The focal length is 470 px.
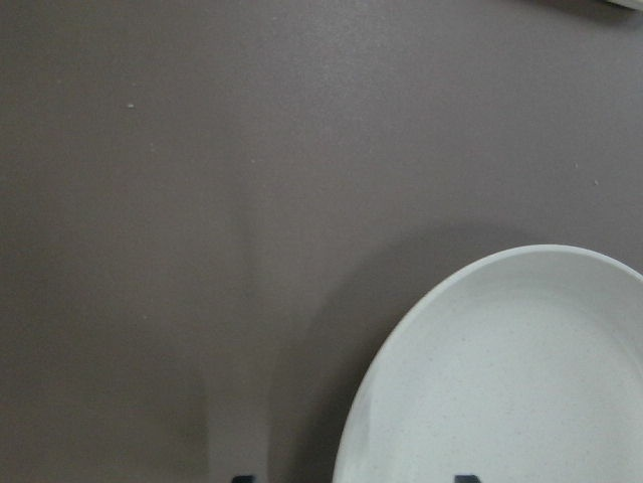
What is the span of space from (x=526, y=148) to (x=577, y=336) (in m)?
0.094

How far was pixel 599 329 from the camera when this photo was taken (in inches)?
8.70

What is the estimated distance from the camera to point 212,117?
0.611ft

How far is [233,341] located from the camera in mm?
177

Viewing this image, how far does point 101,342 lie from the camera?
0.164 m

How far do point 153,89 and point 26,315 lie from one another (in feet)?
0.307

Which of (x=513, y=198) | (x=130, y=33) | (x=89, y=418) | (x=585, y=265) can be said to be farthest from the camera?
(x=513, y=198)

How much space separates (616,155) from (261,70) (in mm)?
194

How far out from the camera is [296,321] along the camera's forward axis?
0.186 m

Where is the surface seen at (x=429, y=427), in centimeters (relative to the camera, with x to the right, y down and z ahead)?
(4.4, 7.4, 19.0)

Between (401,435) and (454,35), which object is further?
(454,35)

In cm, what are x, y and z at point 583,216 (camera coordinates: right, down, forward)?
(13.3, -1.4, 23.9)

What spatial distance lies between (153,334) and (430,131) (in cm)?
14.8

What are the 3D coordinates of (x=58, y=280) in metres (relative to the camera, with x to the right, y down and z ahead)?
(-0.091, 0.012, 0.162)

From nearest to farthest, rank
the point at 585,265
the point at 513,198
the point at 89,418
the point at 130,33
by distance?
the point at 89,418
the point at 130,33
the point at 585,265
the point at 513,198

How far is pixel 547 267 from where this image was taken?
20.4cm

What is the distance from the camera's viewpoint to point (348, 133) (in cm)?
20.4

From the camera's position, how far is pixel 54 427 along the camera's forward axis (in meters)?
0.156

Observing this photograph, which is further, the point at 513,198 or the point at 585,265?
the point at 513,198

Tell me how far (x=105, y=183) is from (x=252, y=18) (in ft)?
0.302

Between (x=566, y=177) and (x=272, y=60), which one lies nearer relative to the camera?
(x=272, y=60)

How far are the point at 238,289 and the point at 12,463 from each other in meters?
0.092

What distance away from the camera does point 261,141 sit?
0.627 ft
